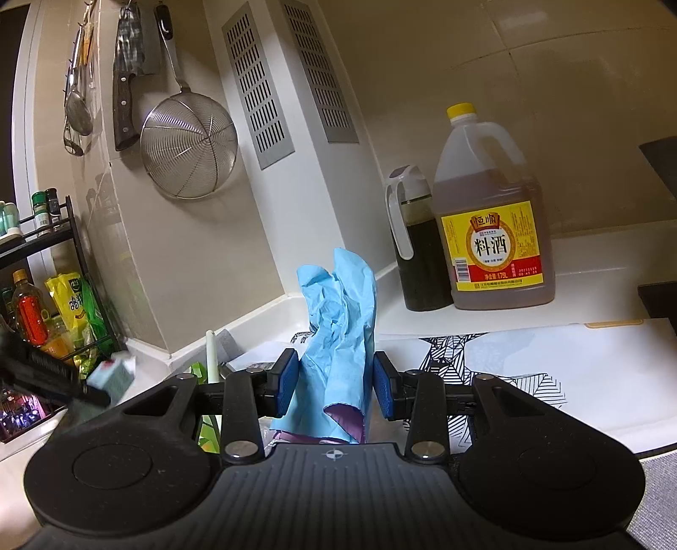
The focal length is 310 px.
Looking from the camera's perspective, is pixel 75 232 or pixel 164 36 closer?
pixel 164 36

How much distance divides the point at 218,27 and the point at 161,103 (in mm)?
237

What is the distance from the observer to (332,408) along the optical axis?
0.111m

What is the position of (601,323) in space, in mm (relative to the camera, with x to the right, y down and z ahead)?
(220, 35, 194)

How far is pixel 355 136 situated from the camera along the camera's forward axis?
47.5cm

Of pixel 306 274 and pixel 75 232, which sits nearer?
pixel 306 274

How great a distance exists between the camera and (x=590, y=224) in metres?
0.334

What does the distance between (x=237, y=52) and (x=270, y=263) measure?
1.232ft

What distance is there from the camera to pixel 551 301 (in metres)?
0.322

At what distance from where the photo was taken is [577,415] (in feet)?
0.457

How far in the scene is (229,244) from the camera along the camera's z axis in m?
0.463

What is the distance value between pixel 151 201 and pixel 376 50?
1.408ft

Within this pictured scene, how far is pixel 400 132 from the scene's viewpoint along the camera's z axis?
46.8cm

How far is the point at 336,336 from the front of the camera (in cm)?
14.8

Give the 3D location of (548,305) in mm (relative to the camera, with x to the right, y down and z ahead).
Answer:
(252, 28, 316)

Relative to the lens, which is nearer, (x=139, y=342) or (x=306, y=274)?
(x=306, y=274)

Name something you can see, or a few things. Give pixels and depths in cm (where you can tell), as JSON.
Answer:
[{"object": "black line drawing", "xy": [537, 385], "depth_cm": 18.2}, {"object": "cleaver", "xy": [127, 72], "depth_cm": 30.7}, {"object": "dark oil dispenser", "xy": [417, 241], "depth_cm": 40.3}, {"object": "wire strainer", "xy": [188, 148]}, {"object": "big yellow-capped jug", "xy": [493, 212], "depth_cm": 32.2}]

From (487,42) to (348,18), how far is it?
0.255 meters
